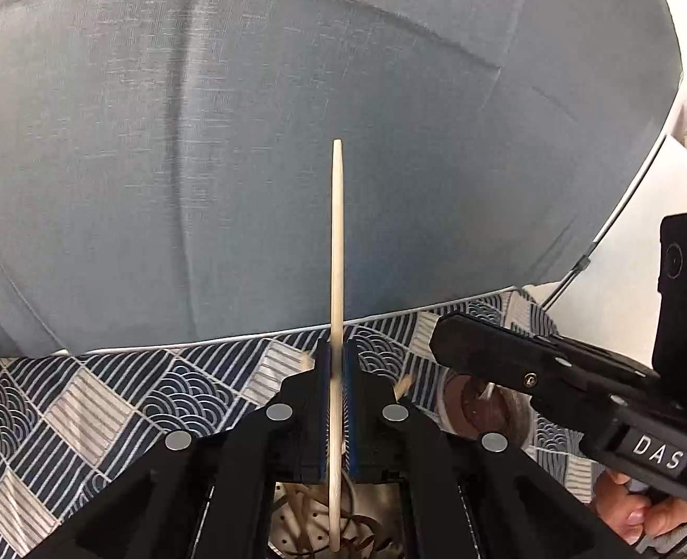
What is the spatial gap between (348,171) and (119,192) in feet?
0.48

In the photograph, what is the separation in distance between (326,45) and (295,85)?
0.03m

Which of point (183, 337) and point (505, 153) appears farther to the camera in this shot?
point (183, 337)

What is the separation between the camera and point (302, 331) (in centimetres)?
35.6

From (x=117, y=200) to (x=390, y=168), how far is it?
184 millimetres

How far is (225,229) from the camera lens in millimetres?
206

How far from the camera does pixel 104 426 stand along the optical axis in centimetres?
21.0

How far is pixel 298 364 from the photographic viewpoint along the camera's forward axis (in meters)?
0.33

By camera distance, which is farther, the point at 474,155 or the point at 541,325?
the point at 541,325

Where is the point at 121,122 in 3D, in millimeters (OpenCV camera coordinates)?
(-112, -79, 121)

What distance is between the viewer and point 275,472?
6.5 centimetres

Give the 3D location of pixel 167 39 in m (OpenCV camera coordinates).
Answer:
(-0.080, -0.110, 0.101)

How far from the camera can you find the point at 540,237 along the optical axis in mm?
429

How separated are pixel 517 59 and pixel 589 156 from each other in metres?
0.24

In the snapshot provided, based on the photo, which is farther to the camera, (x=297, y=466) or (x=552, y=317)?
(x=552, y=317)

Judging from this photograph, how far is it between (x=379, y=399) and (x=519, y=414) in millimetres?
353

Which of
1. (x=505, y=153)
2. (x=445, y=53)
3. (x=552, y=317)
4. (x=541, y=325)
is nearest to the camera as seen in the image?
(x=445, y=53)

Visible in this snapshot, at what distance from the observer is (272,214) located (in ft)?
0.70

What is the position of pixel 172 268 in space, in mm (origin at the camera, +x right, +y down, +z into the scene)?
(-125, -7, 213)

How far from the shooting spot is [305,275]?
11.06 inches

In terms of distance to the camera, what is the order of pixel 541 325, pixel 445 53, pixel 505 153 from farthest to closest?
pixel 541 325, pixel 505 153, pixel 445 53

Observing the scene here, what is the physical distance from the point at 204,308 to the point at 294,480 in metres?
0.23

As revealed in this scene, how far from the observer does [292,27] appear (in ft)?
0.40
